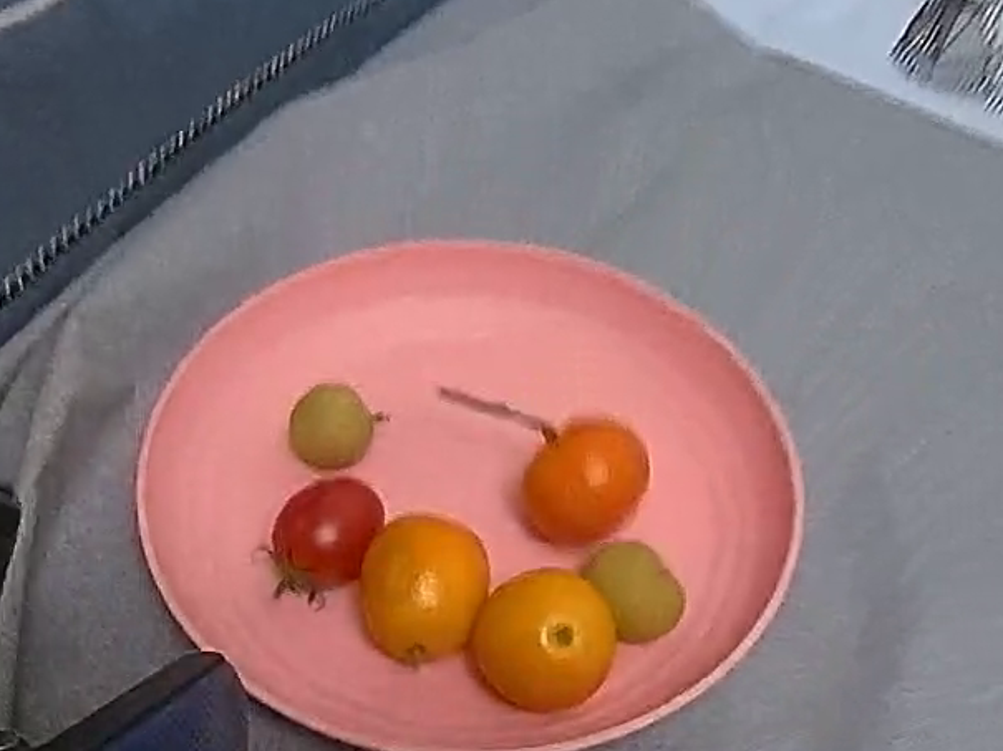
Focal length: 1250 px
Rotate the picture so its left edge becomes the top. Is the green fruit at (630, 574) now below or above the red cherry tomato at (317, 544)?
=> below
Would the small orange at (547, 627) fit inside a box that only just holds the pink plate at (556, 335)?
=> yes
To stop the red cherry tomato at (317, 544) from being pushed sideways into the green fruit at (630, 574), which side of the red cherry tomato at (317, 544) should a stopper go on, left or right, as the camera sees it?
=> right
